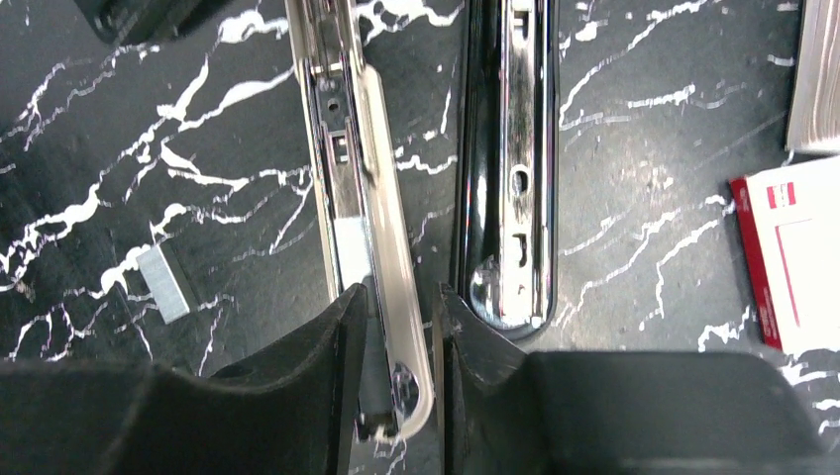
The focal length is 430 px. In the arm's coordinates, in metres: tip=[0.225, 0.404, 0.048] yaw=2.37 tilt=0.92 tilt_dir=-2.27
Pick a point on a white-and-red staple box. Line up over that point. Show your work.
White-and-red staple box: at (792, 252)
Spot straight below the gripper: (405, 288)
Offset right in the picture ~ 0.146 m
Offset up in the picture ~ 0.014 m
Picture right, in the arm's axes = (cos(yaw), sin(yaw)) = (cos(2.37), sin(2.37)) = (-0.717, 0.697)
Picture up, in the arm's axes = (-sin(yaw), cos(yaw)) = (-0.697, -0.717)
Move = offset right * picture right + offset up * picture up = 0.146 * (-0.717, 0.697) + 0.014 * (-0.697, -0.717) = (-0.114, 0.092) m
Target = tip + move = (0.225, 0.404) + (-0.114, 0.092) = (0.111, 0.496) m
Distance to move = sqrt((-0.114)**2 + 0.092**2) = 0.146 m
Lined up to begin with (within 0.02 m)? 0.146 >= 0.02, so no
